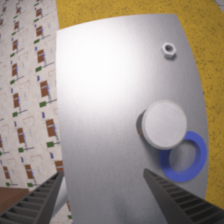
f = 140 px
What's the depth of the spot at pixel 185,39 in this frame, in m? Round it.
0.30 metres.
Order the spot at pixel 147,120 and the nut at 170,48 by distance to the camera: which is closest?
The spot at pixel 147,120.
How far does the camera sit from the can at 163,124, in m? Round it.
0.17 metres.
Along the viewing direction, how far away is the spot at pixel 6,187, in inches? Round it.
44 inches.
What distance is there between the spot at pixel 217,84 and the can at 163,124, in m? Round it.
0.25 metres.
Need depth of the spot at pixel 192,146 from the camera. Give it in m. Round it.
0.28 metres.
